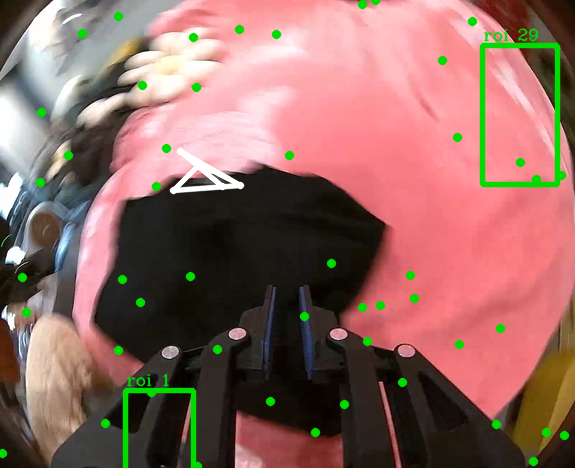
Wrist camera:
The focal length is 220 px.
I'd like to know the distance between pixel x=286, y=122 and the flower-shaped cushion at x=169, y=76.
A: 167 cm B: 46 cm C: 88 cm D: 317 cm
C
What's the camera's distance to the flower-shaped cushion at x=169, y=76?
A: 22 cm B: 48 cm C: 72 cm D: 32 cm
C
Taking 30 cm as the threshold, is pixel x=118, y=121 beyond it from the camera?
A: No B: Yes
B
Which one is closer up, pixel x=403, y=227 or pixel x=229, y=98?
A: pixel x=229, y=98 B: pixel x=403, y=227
B
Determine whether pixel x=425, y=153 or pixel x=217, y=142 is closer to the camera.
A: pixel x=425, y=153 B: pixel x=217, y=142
A
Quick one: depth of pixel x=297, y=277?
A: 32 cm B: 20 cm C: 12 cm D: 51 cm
B
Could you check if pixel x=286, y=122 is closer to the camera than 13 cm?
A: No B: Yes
A
